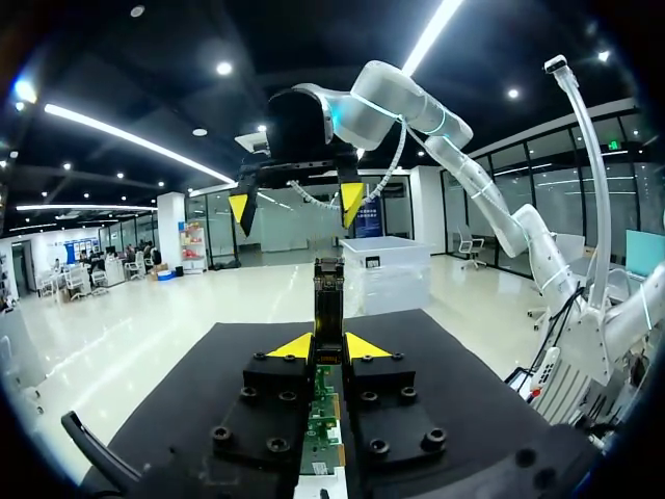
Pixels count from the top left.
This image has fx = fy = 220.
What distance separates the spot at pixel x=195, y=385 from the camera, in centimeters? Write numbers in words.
Thirty-two centimetres.
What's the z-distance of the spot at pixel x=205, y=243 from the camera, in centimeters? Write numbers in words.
Five hundred twenty-eight centimetres.
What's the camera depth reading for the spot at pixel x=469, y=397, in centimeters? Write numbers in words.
Twenty-six centimetres.
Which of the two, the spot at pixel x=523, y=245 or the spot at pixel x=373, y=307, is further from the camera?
The spot at pixel x=373, y=307.
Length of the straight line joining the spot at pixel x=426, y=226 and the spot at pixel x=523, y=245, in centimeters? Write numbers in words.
Five hundred six centimetres.
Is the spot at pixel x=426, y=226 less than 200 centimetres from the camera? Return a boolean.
False
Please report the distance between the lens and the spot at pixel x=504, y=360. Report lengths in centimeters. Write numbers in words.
One hundred twenty-two centimetres.
